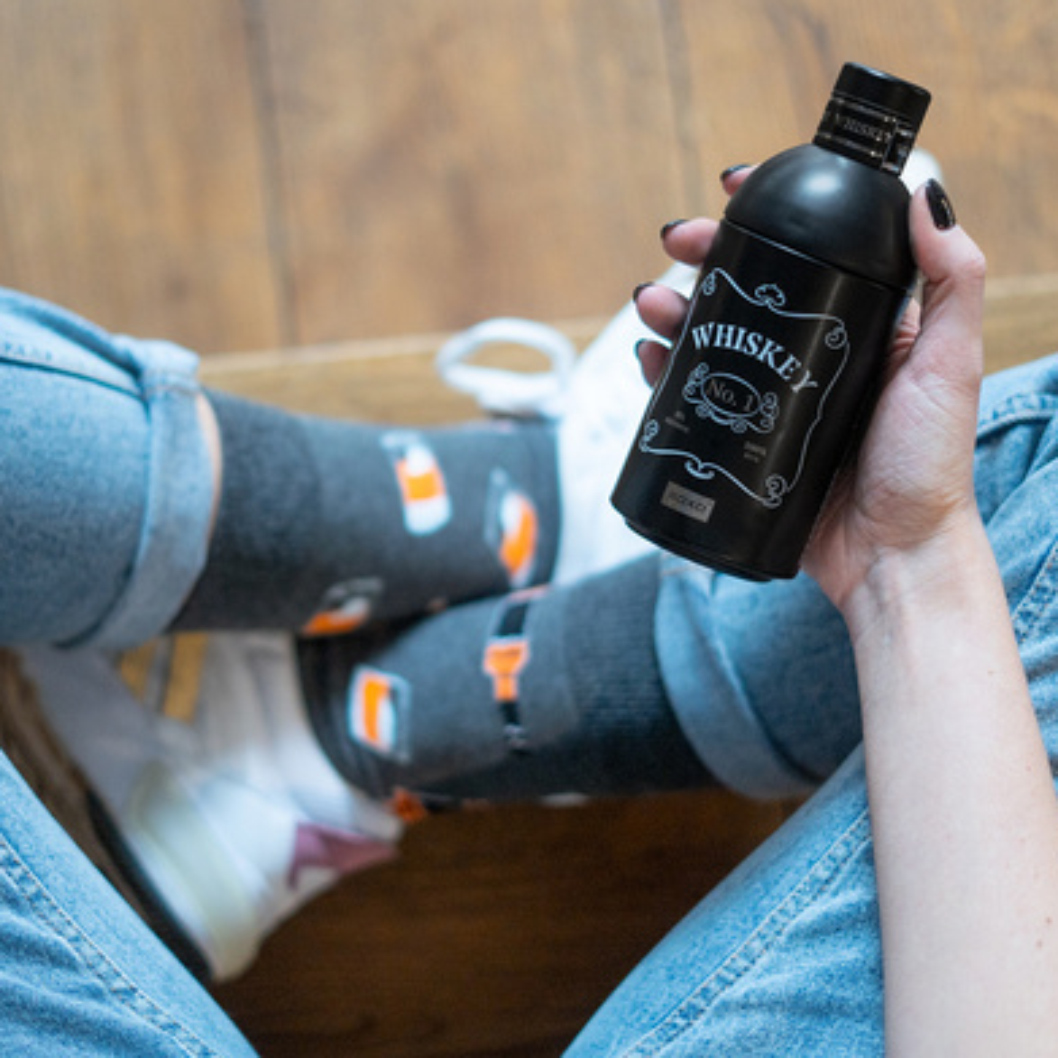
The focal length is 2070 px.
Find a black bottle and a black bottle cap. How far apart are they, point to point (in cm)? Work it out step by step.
Black bottle: pixel (783, 342), depth ≈ 69.9 cm
Black bottle cap: pixel (872, 117), depth ≈ 70.0 cm
Gap in the image plane ≈ 8.2 cm
Depth gap = 70.0 − 69.9 = 0.1 cm
Distance = √(gap in the image plane² + depth gap²) = √(8.2² + 0.1²) = 8.2 cm
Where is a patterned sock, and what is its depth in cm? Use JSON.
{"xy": [510, 696], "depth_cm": 89.2}
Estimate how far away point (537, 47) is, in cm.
106.0
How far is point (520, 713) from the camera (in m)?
0.890
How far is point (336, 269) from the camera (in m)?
1.052
